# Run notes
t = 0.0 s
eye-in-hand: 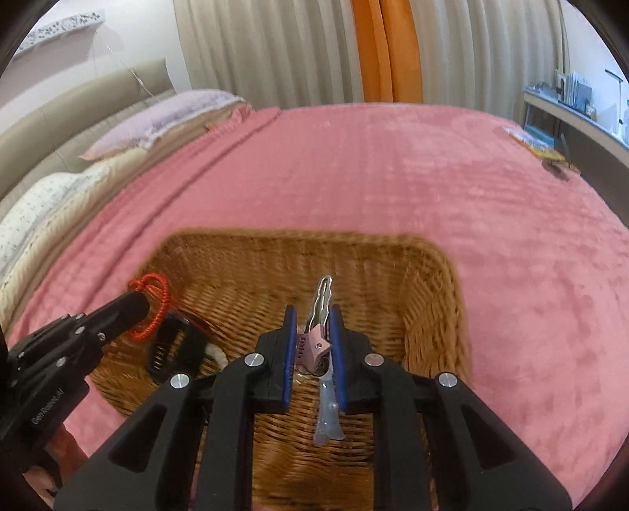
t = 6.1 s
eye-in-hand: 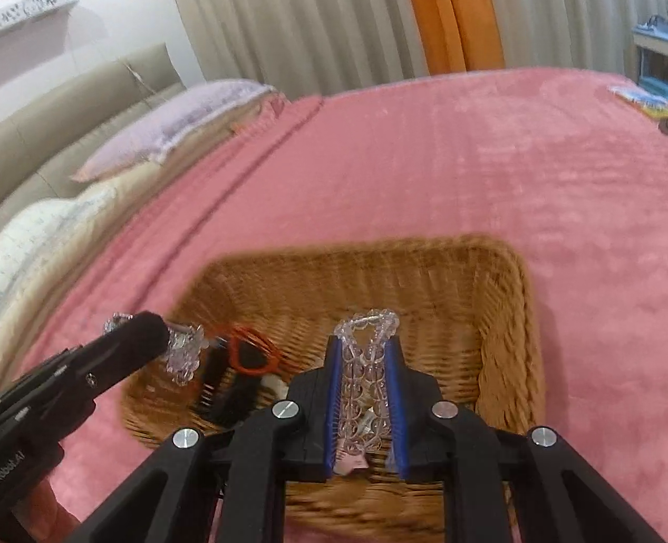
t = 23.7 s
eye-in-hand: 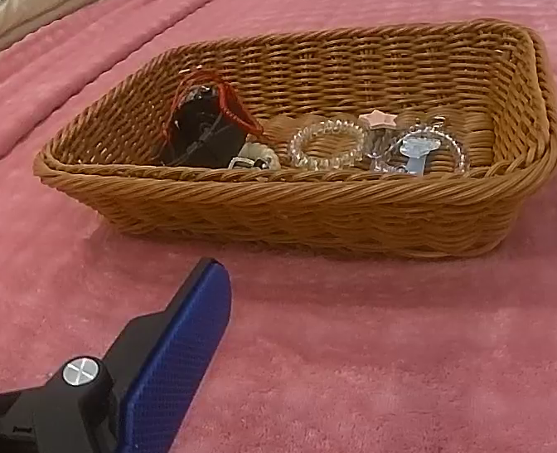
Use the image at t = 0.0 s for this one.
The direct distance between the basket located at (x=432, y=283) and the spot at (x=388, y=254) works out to 40 mm.
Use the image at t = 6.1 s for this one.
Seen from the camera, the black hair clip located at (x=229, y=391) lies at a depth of 197 mm.
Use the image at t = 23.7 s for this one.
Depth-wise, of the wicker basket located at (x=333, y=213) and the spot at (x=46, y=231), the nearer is the wicker basket located at (x=333, y=213).
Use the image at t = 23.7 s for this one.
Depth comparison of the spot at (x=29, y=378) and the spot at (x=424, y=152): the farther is the spot at (x=424, y=152).
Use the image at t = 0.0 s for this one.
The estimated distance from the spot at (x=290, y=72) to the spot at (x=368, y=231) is 1673 mm.
